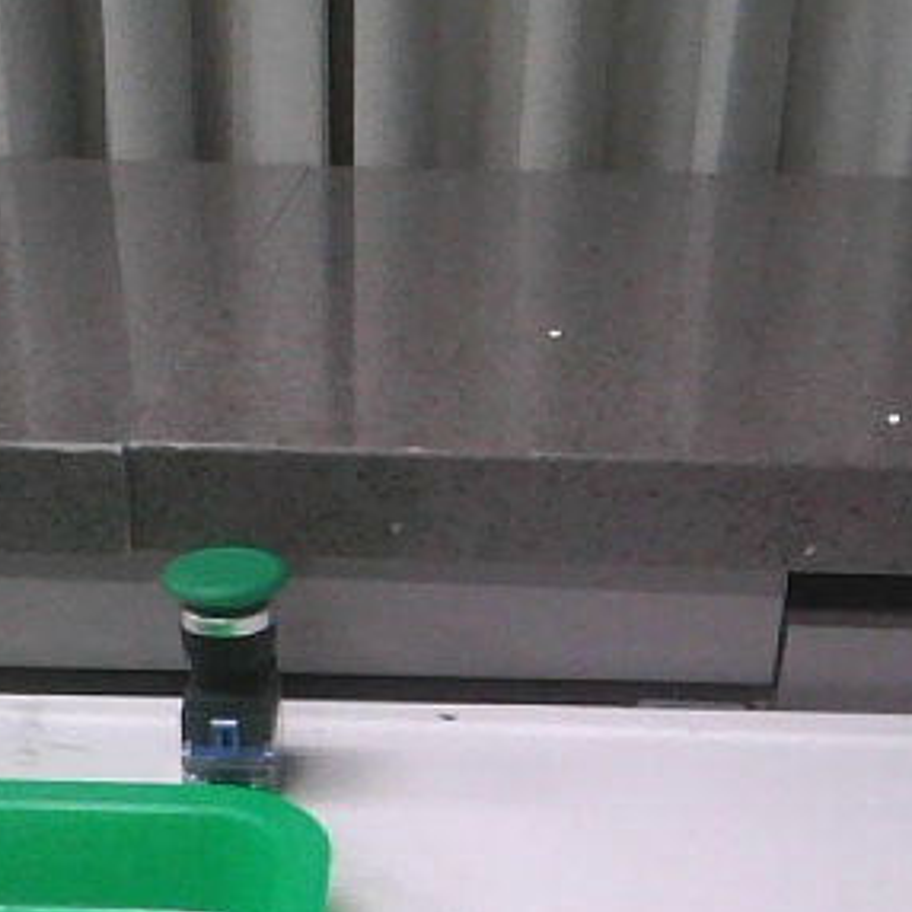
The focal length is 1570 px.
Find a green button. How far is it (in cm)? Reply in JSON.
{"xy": [221, 581], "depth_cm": 46.4}
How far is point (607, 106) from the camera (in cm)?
106.7
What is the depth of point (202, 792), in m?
0.438
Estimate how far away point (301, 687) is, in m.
0.569
